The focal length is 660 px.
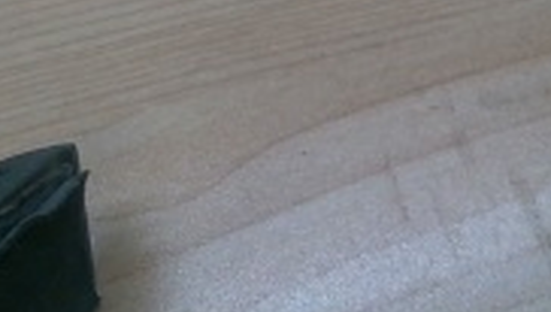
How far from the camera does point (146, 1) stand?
121mm

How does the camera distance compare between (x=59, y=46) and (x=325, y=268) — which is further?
(x=59, y=46)

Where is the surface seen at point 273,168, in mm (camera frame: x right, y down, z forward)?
(0, 2, 106)

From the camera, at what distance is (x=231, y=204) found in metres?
0.105

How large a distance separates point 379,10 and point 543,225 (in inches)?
1.84

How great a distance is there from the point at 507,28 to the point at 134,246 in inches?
2.85

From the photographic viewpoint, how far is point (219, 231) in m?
0.103

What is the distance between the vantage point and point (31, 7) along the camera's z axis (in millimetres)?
123

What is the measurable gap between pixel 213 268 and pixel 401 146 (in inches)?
1.38

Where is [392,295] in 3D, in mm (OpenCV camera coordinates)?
(17, 20, 96)

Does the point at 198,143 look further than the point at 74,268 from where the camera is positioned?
Yes

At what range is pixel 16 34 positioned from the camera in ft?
0.397

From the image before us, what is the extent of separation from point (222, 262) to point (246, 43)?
0.127 feet

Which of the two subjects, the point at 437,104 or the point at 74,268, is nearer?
the point at 74,268

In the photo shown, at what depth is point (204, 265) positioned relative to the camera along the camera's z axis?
101 millimetres

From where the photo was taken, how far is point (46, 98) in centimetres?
11.5

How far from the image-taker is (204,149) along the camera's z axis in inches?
4.27

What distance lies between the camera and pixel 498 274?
9.6 centimetres

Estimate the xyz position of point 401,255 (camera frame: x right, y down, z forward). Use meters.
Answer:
(0.019, 0.015, 0.098)

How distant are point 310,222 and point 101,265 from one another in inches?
1.27
